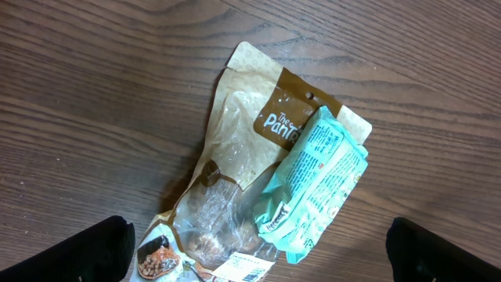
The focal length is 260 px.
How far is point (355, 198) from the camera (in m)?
0.28
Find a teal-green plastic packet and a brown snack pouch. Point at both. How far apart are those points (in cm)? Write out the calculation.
Teal-green plastic packet: at (310, 186), depth ≈ 21.4 cm
Brown snack pouch: at (267, 102), depth ≈ 21.4 cm
Offset across the image ≈ 8.0 cm
Depth offset = 21.4 - 21.4 = 0.0 cm
Distance = √(offset across the image² + depth offset²) = √(8.0² + 0.0²) = 8.0 cm
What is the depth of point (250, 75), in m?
0.22
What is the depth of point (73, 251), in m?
0.07
